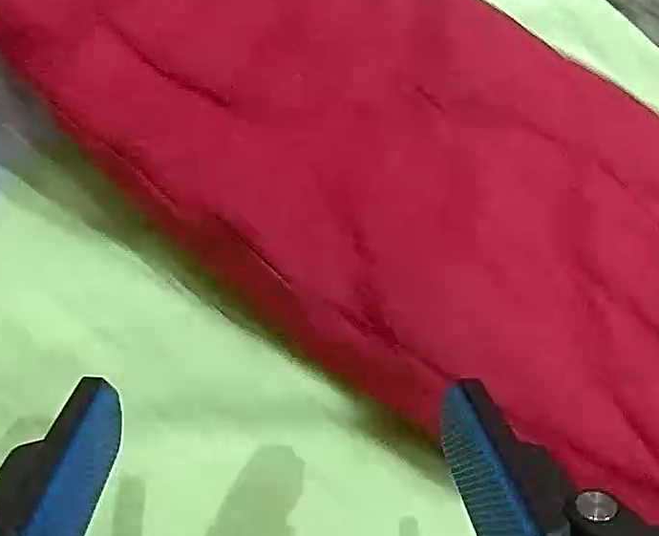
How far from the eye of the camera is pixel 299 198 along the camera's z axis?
169mm

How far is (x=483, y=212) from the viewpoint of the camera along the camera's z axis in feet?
0.590

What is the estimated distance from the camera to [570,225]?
0.183 meters

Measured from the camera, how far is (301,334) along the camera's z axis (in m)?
0.168

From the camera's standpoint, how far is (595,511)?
75mm

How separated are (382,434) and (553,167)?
0.347 feet

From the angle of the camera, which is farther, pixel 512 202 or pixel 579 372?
pixel 512 202

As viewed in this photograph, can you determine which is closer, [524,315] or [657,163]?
[524,315]

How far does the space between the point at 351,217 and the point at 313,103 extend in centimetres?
4.1

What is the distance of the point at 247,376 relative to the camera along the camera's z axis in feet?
0.551

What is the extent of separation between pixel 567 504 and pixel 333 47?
165 millimetres

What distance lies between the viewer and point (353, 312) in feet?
0.536

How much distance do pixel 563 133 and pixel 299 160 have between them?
100 millimetres

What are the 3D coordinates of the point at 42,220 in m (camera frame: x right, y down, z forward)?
(-0.088, -0.014, 0.166)

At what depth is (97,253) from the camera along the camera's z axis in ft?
0.550

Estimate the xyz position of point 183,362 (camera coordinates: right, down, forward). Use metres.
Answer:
(-0.041, 0.027, 0.163)

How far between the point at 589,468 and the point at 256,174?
13.1cm

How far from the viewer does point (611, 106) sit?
0.210 m

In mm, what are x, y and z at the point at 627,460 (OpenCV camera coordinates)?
(91, 58, 155)

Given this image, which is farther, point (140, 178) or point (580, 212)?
point (580, 212)

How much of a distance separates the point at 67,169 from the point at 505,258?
0.142 m
